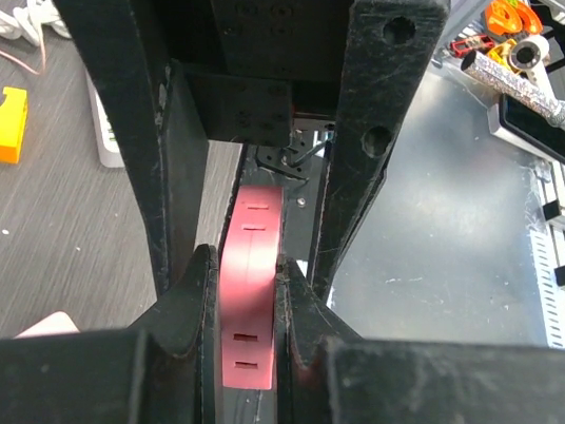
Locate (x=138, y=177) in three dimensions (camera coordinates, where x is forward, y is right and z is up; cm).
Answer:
(14.4, -4.6, 1.1)

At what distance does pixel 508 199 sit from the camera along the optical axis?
73.7 centimetres

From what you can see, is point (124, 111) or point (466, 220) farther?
point (466, 220)

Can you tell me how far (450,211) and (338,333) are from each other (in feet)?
2.043

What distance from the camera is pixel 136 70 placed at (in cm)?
12.3

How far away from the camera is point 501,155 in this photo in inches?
30.78

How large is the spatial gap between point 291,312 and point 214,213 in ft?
1.333

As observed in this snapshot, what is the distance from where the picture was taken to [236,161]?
53.4 centimetres

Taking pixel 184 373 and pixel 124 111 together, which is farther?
pixel 124 111

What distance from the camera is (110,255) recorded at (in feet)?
1.385

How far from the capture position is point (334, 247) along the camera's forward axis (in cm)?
14.8

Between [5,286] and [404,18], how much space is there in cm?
38.9

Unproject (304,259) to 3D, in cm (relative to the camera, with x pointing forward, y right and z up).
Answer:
(51.3, 2.4, -5.3)

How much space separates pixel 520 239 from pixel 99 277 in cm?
60.6

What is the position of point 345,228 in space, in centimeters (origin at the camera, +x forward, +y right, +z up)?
(14.5, 2.0, -0.5)

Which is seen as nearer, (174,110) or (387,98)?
(387,98)

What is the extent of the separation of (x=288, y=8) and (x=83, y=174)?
1.242 feet

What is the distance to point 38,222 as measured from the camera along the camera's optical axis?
40.5 cm

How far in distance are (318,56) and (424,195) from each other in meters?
0.548

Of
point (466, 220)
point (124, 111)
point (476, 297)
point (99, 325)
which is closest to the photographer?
point (124, 111)

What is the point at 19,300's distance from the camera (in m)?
0.372

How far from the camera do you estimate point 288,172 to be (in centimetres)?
54.7

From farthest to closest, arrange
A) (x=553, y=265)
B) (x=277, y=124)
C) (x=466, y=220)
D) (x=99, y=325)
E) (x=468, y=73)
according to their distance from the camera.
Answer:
1. (x=468, y=73)
2. (x=553, y=265)
3. (x=466, y=220)
4. (x=99, y=325)
5. (x=277, y=124)
